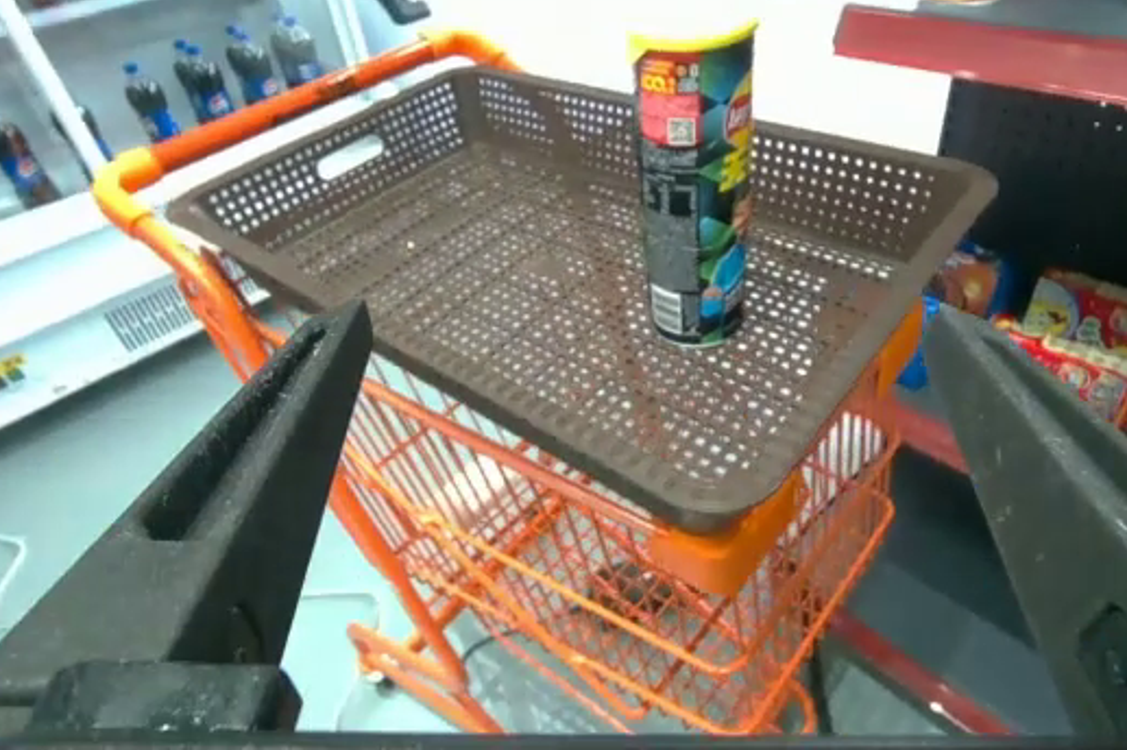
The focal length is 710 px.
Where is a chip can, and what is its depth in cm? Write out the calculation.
Pixel: (694, 118)
Edge pixels: (641, 183), (748, 183)
Size in the image = 748 - 641 = 107 px
True size: about 6.2 cm
Distance = focal length * true size / size in the image = 710 * 6.2 / 107 = 41.1 cm
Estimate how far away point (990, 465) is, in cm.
10.5
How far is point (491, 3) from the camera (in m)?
2.034
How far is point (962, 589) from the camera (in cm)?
104.0
